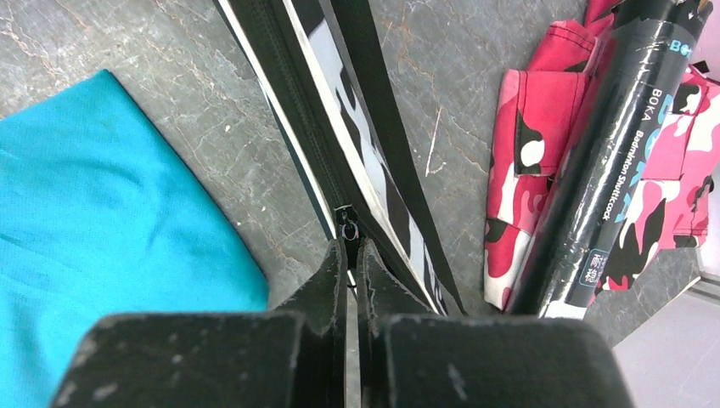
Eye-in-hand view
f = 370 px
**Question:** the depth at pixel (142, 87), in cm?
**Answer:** The image puts pixel (142, 87) at a depth of 28 centimeters.

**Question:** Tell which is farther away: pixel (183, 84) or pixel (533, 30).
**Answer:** Between pixel (533, 30) and pixel (183, 84), the one that lies farther from the camera is pixel (533, 30).

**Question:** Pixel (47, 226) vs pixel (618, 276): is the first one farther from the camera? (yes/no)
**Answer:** No

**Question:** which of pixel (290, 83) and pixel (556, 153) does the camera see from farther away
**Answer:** From the camera's viewpoint, the farther of pixel (290, 83) and pixel (556, 153) is pixel (556, 153).

